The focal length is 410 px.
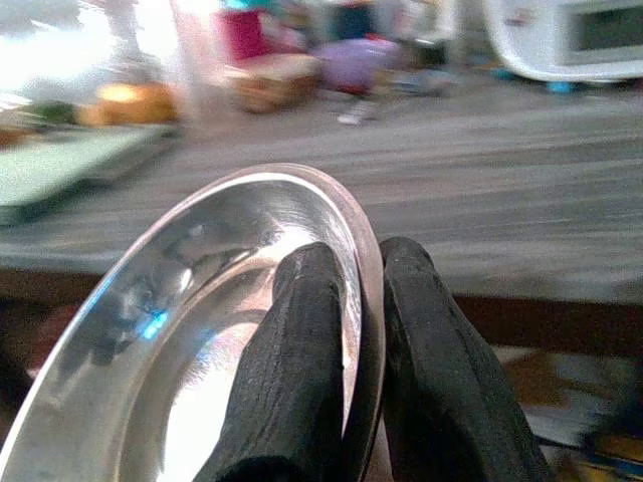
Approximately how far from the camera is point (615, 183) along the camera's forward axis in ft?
0.944

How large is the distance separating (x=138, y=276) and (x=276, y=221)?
67 mm

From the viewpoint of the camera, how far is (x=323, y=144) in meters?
0.484

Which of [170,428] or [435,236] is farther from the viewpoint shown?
[435,236]

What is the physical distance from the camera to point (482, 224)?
269mm

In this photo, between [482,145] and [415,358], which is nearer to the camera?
[415,358]

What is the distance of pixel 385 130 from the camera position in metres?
0.490

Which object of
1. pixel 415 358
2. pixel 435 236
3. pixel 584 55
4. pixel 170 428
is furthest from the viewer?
pixel 584 55

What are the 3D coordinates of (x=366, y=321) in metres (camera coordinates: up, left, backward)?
(-0.017, -0.009, -0.078)

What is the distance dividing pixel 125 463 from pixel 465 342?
0.147 m

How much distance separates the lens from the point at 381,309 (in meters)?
0.078

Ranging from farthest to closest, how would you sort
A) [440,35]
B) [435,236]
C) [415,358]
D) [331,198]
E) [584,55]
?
[440,35] → [584,55] → [435,236] → [331,198] → [415,358]

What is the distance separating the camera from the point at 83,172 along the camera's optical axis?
0.466 m

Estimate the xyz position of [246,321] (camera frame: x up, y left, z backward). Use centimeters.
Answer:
(-3.5, 2.9, -16.3)

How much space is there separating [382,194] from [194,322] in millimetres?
203

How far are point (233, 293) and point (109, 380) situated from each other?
0.061m

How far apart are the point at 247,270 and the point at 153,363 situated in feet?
0.183

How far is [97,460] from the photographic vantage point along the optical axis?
0.494 ft

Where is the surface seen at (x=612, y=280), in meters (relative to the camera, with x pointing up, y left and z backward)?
(-0.024, -0.153, -0.212)

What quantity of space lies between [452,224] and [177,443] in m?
0.207

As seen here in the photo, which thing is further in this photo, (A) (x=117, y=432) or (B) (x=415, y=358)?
(A) (x=117, y=432)

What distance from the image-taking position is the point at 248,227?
0.164 meters

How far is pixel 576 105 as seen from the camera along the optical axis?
45.9cm
